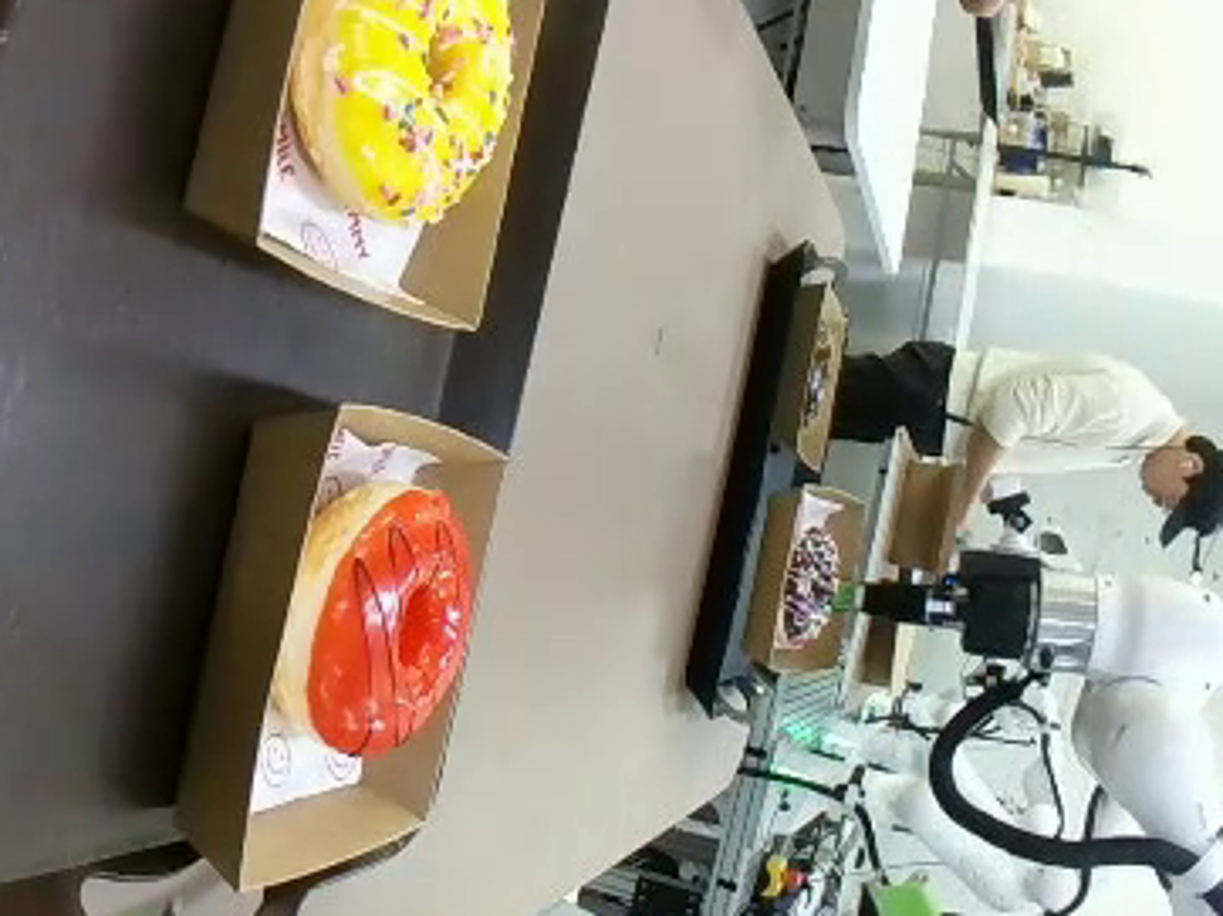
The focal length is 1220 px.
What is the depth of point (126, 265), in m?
0.30
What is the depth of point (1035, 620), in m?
0.95
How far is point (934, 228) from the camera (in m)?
3.77
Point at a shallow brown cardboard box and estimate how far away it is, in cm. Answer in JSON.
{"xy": [447, 282], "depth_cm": 40.7}
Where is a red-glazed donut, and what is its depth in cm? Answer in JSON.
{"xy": [380, 620], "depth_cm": 39.4}
